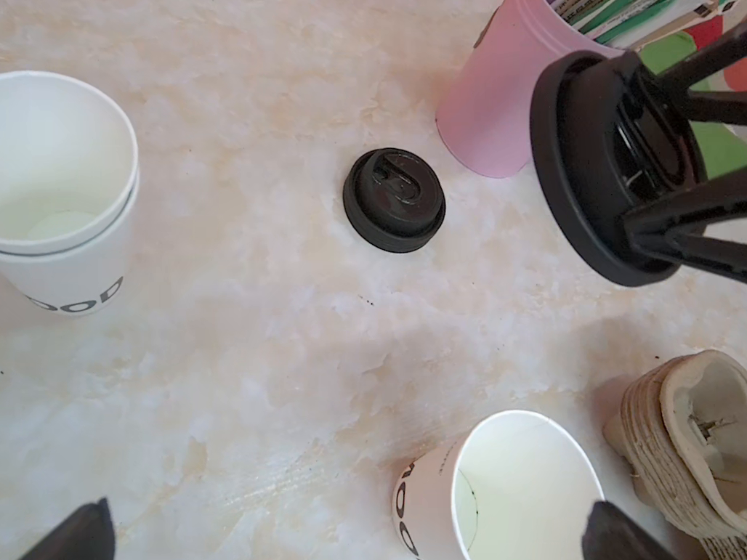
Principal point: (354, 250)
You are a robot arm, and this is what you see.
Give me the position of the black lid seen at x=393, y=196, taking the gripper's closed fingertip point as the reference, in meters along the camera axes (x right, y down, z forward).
0.037, -0.089, 0.304
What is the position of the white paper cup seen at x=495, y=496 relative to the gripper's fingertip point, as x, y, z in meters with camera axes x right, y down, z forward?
0.099, 0.106, 0.231
